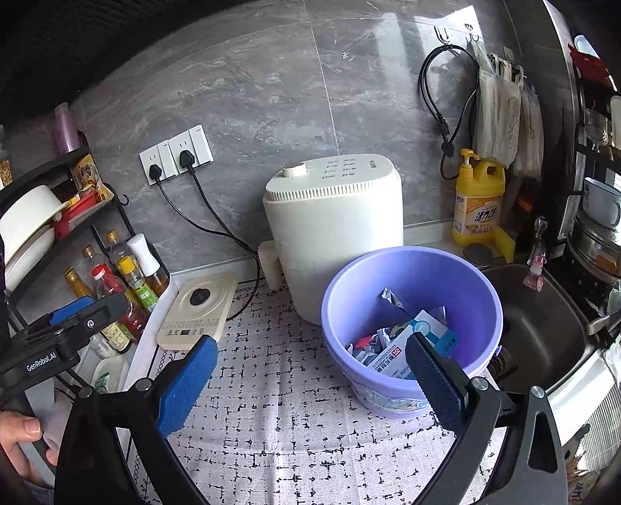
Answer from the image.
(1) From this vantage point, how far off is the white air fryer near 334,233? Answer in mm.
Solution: 297mm
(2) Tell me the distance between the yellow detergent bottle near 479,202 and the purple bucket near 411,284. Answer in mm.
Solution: 327mm
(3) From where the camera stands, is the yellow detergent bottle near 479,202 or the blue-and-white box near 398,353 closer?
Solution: the blue-and-white box
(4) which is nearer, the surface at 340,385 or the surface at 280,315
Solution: the surface at 340,385
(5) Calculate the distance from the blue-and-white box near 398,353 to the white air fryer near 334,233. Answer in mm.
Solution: 166mm
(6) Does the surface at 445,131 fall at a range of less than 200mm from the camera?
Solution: no
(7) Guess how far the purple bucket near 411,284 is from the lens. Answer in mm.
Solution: 311mm
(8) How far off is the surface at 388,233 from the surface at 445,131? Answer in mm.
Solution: 335mm
